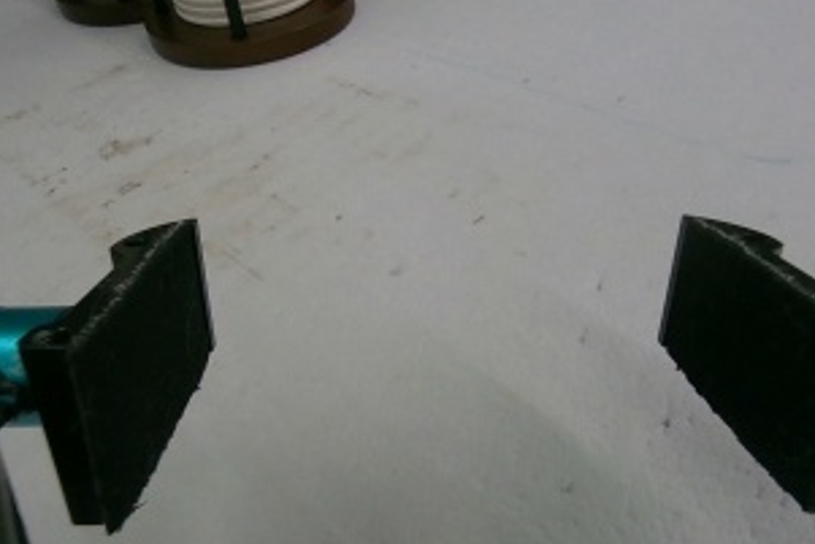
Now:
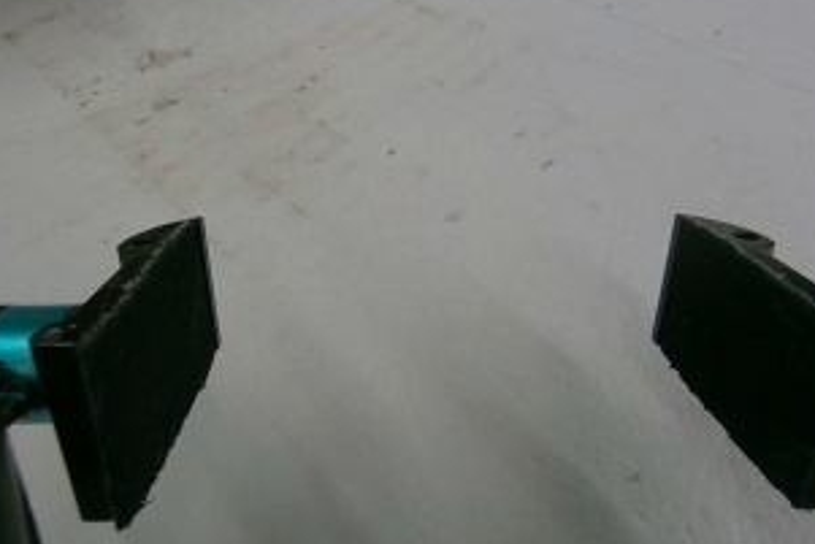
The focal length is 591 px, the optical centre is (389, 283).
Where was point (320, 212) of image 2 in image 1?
[275, 275]
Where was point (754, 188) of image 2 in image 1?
[659, 228]
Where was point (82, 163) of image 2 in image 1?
[50, 245]
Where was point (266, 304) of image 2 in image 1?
[227, 361]
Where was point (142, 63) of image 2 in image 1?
[105, 152]
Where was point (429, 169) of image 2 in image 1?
[373, 230]
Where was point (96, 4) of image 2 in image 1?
[61, 101]
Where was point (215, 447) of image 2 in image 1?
[182, 496]
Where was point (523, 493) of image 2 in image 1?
[470, 512]
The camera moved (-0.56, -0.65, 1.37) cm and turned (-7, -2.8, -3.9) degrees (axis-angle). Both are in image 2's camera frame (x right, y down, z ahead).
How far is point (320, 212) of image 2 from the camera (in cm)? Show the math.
In image 1: (275, 275)
Lens distortion: small
With the camera's turn undone = (275, 275) rotated by (7, 2.8, 3.9) degrees = (307, 196)
Shift in y = 196 - 212 = -16 px
Pixels from centre = 196 - 283 = -87 px
Depth = (focal length * move down - pixels from centre * move ahead) / shift = (591 * (-0.65) - (-87) * 1.37) / (-16) = (-384.15 - (-119.19)) / (-16) = -264.96 / (-16) = 16.6 cm
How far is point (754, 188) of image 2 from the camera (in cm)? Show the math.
In image 1: (659, 228)
Lens distortion: small
With the camera's turn undone = (659, 228) rotated by (7, 2.8, 3.9) degrees = (706, 172)
Shift in x = 706 - 754 = -48 px
Pixels from centre = 706 - 389 = 317 px
Depth = (focal length * move right - pixels from centre * move ahead) / shift = (591 * (-0.56) - 317 * 1.37) / (-48) = (-330.96 - 434.29) / (-48) = -765.25 / (-48) = 15.9 cm
